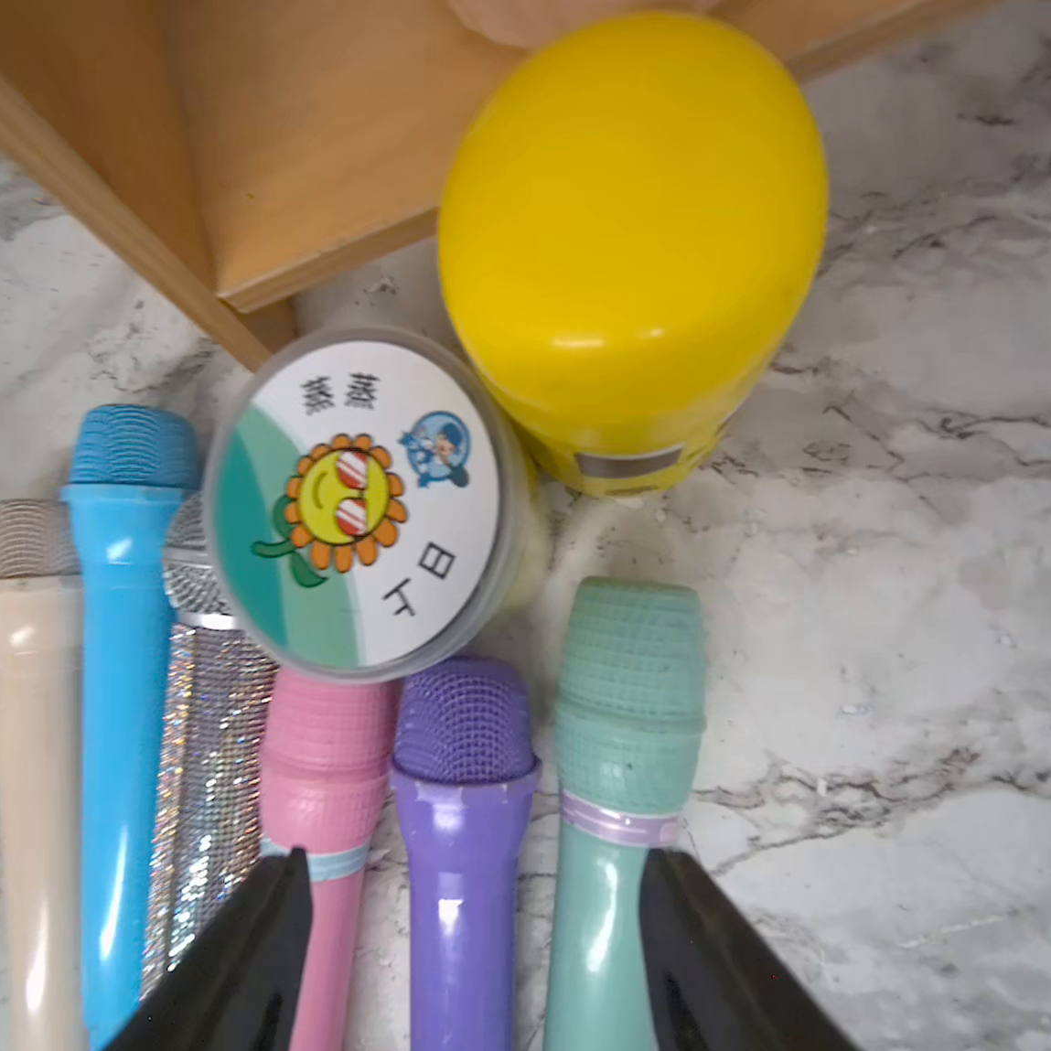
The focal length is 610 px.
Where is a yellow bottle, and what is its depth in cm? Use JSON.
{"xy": [632, 211], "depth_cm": 10.7}
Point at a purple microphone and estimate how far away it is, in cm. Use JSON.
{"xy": [462, 756], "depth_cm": 18.4}
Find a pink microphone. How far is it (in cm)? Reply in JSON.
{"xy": [327, 734], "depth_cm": 19.7}
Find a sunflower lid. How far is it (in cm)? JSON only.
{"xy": [364, 489], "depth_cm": 15.1}
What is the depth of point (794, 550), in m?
0.204
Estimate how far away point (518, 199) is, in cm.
11.3
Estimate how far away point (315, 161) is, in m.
0.174
